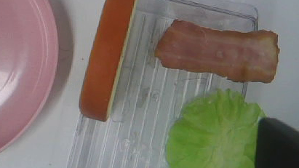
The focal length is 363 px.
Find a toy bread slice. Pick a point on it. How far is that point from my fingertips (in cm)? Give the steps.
Where the fingertips would meet: pixel (119, 149), depth ~ 12.0 cm
Toy bread slice: pixel (108, 49), depth ~ 22.0 cm
Forward = object depth - fingertip depth = 22.0 - 12.0 = 10.0 cm
Right of the fingertips ~ -0.7 cm
Down from the fingertips ~ -3.4 cm
Distance = sqrt(forward**2 + right**2 + down**2) = sqrt(10.0**2 + (-0.7)**2 + (-3.4)**2) = 10.6 cm
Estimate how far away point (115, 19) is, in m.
0.225
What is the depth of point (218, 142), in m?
0.320
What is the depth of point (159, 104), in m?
0.354
